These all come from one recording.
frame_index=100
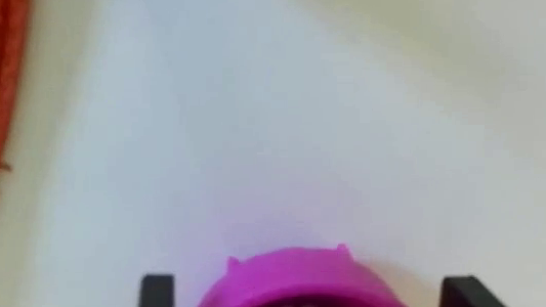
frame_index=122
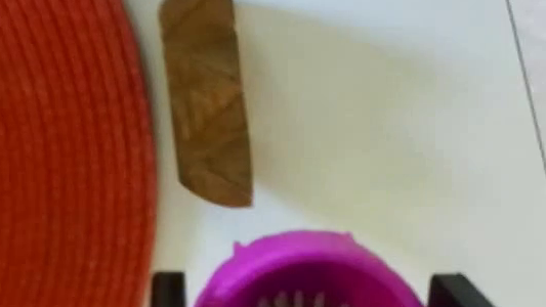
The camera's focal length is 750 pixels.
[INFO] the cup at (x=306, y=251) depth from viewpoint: 17 centimetres
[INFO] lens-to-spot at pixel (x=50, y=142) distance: 26 centimetres
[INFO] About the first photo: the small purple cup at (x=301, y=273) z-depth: 17 centimetres
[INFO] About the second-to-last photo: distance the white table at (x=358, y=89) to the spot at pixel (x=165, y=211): 6 centimetres
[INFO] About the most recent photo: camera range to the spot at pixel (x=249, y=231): 28 centimetres
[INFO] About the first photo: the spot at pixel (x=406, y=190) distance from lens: 20 centimetres
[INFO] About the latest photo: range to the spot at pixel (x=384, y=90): 27 centimetres
